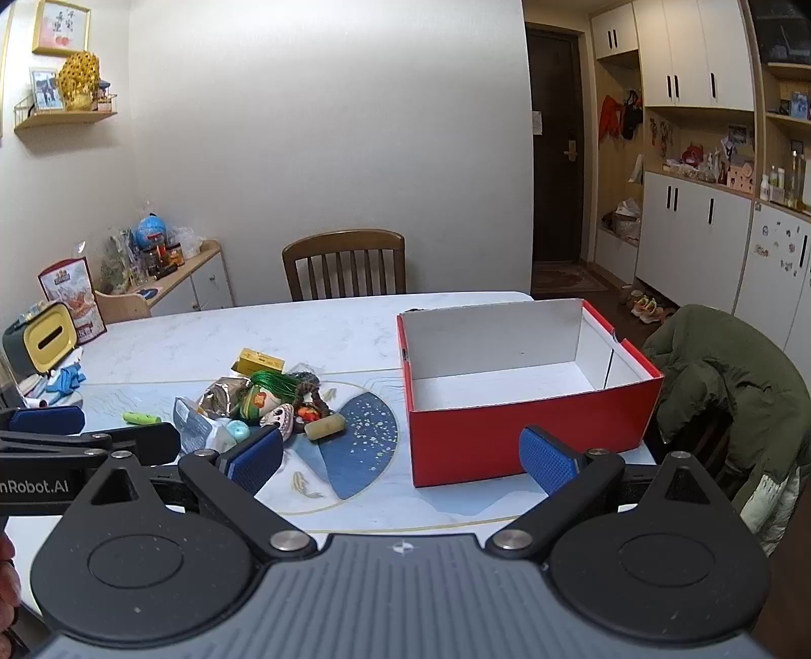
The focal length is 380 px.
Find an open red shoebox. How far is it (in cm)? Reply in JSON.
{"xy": [522, 386], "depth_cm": 52.1}
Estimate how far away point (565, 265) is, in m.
3.057
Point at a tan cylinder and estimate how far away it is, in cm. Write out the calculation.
Location: (326, 427)
Endpoints: (306, 434), (345, 419)
Apparent span = sqrt((345 - 306)^2 + (434 - 419)^2) = 42 px
Actual span: about 5.2 cm
Distance = focal length * actual span / apparent span = 380 * 5.2 / 42 = 47.0 cm
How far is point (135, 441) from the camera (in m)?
0.128
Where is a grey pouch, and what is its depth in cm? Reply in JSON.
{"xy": [191, 425], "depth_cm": 40.6}
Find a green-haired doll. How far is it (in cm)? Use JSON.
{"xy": [264, 393], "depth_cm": 48.6}
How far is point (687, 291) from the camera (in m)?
1.812
